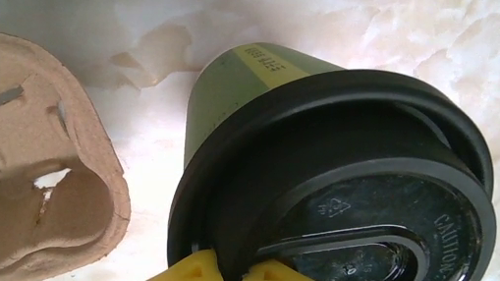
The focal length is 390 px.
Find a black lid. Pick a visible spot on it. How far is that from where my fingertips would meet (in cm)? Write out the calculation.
Where the fingertips would meet: at (233, 276), depth ≈ 9.4 cm
Black lid: at (351, 176), depth ≈ 7.4 cm
Ahead = object depth - fingertip depth = 7.4 - 9.4 = -2.0 cm
Right of the fingertips ≈ 2.2 cm
Down from the fingertips ≈ -2.6 cm
Distance = √(ahead² + right² + down²) = √((-2.0)² + 2.2² + (-2.6)²) = 3.9 cm
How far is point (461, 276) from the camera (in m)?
0.101
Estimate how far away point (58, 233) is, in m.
0.172
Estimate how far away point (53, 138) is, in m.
0.191
